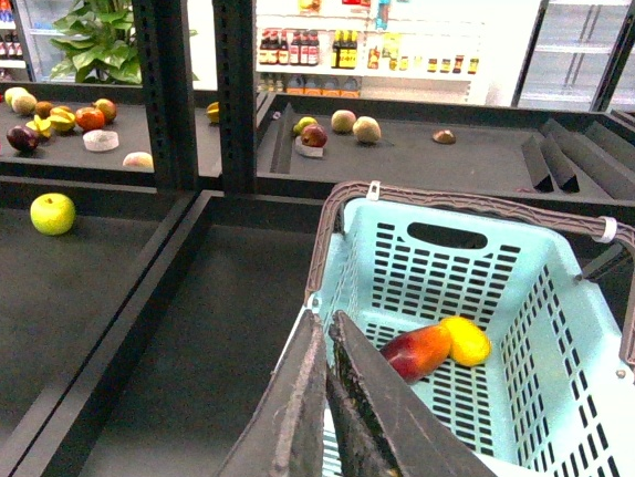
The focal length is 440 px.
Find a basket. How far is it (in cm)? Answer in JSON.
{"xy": [545, 407], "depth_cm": 47.0}
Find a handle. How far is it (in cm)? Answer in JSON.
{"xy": [605, 229], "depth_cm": 37.6}
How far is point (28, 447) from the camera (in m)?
0.45
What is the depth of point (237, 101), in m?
0.86
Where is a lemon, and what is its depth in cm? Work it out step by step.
Location: (470, 351)
Edges: (461, 318), (474, 364)
Apparent span = sqrt((474 - 461)^2 + (364 - 318)^2) = 48 px
Actual span ≈ 6.4 cm
Depth = focal length * actual span / apparent span = 440 * 6.4 / 48 = 58.7 cm
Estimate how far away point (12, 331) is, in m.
0.68
